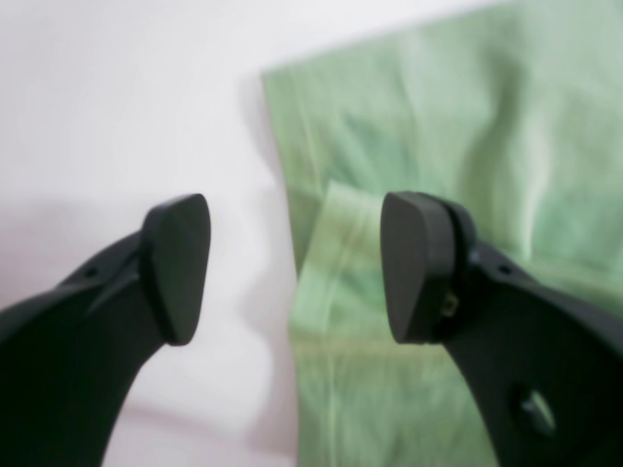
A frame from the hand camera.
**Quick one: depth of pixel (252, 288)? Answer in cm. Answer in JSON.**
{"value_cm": 21.2}

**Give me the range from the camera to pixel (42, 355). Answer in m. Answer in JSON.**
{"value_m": 0.059}

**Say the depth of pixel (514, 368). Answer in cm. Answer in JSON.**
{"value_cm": 7.1}

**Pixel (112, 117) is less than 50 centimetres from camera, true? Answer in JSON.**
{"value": true}

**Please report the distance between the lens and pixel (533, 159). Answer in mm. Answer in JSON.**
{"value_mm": 177}

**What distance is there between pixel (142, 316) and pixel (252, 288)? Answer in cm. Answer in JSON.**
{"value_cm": 13.1}

